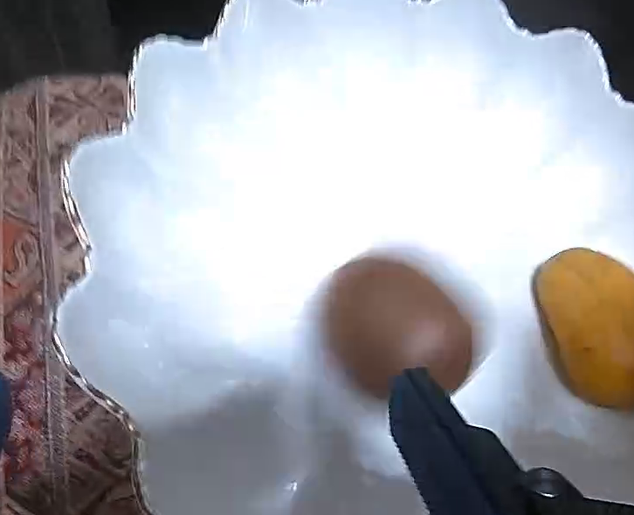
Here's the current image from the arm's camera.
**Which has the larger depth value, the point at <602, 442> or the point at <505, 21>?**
the point at <505, 21>

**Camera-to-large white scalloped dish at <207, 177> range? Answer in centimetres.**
22.5 cm

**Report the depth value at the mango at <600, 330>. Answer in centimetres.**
19.9 cm

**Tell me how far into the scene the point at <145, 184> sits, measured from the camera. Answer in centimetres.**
19.9 cm

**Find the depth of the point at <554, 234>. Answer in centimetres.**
25.3 cm

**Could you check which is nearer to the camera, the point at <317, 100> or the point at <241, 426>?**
the point at <241, 426>

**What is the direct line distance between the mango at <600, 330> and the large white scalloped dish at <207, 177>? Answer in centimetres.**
17.9 cm

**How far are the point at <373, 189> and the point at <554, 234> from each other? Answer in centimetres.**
9.6 cm

